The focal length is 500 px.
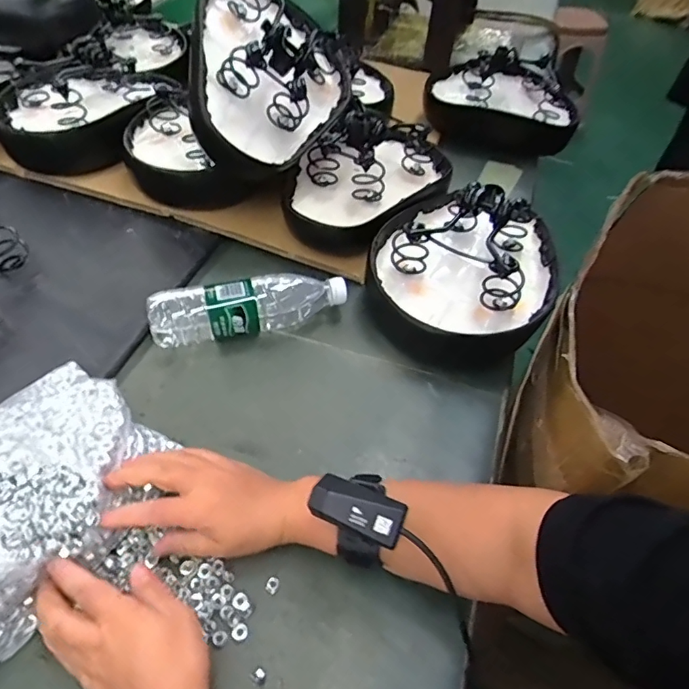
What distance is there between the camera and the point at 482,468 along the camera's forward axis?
0.513 meters

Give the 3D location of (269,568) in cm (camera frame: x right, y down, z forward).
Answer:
(-6.5, 19.5, 43.4)

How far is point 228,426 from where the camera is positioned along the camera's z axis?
0.523 metres

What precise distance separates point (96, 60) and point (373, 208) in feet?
1.525

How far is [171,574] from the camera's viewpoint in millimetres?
427

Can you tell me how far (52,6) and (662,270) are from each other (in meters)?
1.170

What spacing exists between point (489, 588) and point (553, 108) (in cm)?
80.3

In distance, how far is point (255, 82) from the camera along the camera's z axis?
595mm

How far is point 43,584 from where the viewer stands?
38.8cm

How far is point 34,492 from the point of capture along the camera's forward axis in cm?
41.6

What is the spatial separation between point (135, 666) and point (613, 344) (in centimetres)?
111.8

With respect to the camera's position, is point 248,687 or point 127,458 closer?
point 248,687

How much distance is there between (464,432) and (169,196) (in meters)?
0.497

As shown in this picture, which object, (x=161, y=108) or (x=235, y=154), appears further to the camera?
(x=161, y=108)

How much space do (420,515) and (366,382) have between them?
208 millimetres

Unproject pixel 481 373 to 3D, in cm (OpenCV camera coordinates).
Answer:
(15.5, 3.3, 56.7)

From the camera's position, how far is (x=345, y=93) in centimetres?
68.2

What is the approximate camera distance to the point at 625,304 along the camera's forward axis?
1.047 m

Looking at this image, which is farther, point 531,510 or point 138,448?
point 138,448

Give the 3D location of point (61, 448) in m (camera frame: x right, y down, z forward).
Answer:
(-0.243, 0.089, 0.428)

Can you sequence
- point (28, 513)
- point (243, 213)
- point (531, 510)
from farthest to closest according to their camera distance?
point (243, 213), point (28, 513), point (531, 510)

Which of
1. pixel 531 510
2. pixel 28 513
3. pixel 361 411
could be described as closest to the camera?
pixel 531 510

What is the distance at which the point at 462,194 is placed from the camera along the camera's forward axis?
0.593 meters
